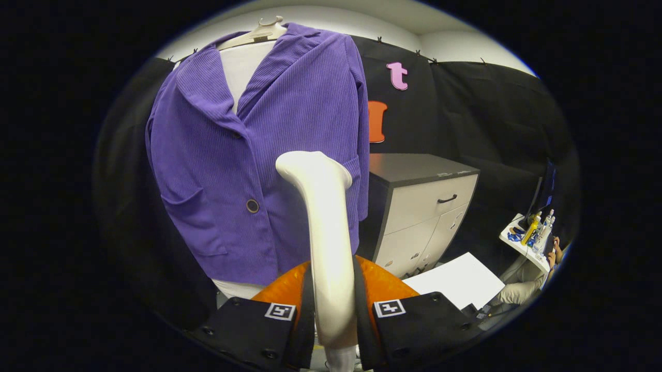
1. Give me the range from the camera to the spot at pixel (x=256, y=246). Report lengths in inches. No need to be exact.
11 inches
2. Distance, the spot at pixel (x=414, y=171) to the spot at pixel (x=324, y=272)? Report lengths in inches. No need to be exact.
16 inches
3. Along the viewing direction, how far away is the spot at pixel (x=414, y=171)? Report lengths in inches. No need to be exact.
17 inches
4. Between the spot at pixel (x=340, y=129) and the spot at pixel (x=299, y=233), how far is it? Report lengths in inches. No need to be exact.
9 inches
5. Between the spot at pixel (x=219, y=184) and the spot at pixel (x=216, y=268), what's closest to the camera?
the spot at pixel (x=219, y=184)
